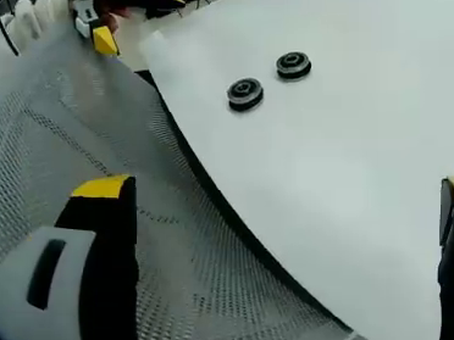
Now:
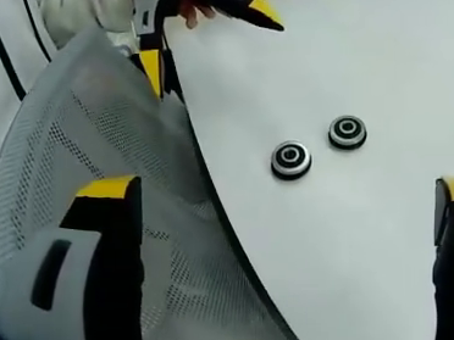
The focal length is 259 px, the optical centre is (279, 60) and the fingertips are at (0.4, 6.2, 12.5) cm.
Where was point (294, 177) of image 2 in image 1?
[248, 105]
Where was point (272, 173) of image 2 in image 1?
[228, 105]
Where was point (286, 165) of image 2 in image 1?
[239, 95]
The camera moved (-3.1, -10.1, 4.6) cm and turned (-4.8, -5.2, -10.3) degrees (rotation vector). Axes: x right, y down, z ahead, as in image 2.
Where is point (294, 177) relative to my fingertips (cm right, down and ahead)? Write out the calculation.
Same point in image 1: (248, 105)
Lens distortion: too large to triangulate
Estimated depth ~ 25.2 cm
Right of the camera ~ 1.6 cm
Down from the camera ~ 12.3 cm
Offset = (right, down, depth) - fingertips = (1.6, 12.3, 25.2) - (0.4, 6.2, 12.5) = (1.2, 6.1, 12.7) cm
If I closed now, would that point be between the fingertips? no
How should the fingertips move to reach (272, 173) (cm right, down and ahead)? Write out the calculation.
Same point in image 1: (228, 105)
Lens distortion: small
Without the rotation = (228, 105) rotated by (4.8, 5.2, 10.3) degrees = (247, 75)
Disparity in y = 75 - 173 = -98 px
Pixels from centre = 75 - 60 = 15 px
Depth = (focal length * move down - pixels from centre * move ahead) / disparity = (259 * (-10.1) - 15 * 4.6) / (-98) = (-2615.9 - 69) / (-98) = -2684.9 / (-98) = 27.4 cm
Right of the camera ~ -0.8 cm
Down from the camera ~ 12.9 cm
Offset = (right, down, depth) - fingertips = (-0.8, 12.9, 27.4) - (0.4, 6.2, 12.5) = (-1.2, 6.7, 14.9) cm
If I closed now, would that point be between the fingertips? no
